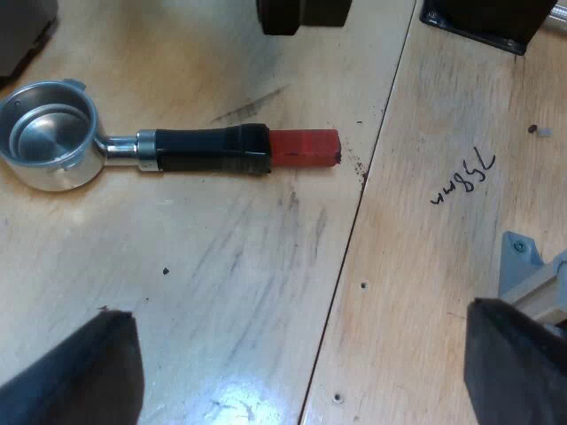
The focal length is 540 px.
What depth does the camera see the grey bracket at (523, 266) at?
Answer:
The depth is 35.7 centimeters.
Is the distance from the camera to the metal holder at (53, 135) smaller than the distance from the camera to the surface at (84, 39)?
Answer:
yes
Camera-to-surface at (148, 207) range?
Answer:
34.0 centimeters from the camera.
camera to the surface at (175, 166) distance pls
Answer:
Roughly 34.4 centimeters.
Estimate how far from the lens the surface at (259, 262) is.
Answer:
Estimated at 33.4 centimeters.
How far off is the surface at (423, 405) from whoever took this picture?
Answer:
It's roughly 30.7 centimeters from the lens.
Check: the surface at (75, 260) nearer than 20 centimeters to camera?
Answer:
no
Depth of the surface at (439, 338) from the viewer?
Answer:
Somewhere near 32.7 centimeters.
